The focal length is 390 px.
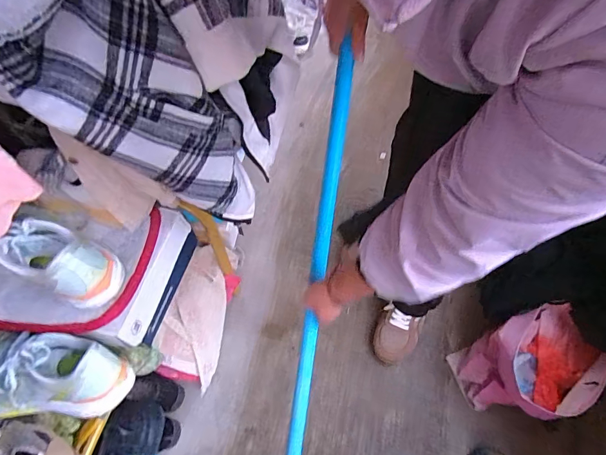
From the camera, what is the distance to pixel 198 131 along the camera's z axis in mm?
452

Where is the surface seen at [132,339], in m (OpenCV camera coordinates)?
(-0.253, 0.169, 0.603)

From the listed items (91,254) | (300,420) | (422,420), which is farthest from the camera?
(422,420)

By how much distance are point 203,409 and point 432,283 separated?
26.35 inches

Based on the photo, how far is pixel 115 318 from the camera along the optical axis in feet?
1.905

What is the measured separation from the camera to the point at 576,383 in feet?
2.264

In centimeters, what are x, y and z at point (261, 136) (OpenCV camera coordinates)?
(-6.2, -13.9, 59.9)

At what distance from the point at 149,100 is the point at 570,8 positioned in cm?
37.9

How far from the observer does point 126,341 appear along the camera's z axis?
59.5 centimetres

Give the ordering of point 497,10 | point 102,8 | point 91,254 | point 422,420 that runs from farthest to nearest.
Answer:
point 422,420 > point 91,254 > point 102,8 > point 497,10

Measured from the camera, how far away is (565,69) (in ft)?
0.484

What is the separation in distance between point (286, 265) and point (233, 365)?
0.264 meters

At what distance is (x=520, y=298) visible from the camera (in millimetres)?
972

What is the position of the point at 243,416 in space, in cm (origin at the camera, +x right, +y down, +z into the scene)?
(-12.2, 39.5, 82.5)

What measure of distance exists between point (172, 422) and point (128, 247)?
36.1 centimetres

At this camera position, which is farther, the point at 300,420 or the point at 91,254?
the point at 300,420

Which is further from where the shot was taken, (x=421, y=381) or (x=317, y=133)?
(x=317, y=133)

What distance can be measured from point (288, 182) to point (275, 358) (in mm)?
490

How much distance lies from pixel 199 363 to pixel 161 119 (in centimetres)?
56.1

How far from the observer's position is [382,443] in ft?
2.535

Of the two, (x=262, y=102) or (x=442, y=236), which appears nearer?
(x=442, y=236)

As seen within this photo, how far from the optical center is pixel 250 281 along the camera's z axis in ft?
3.192

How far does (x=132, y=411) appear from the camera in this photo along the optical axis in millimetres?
688
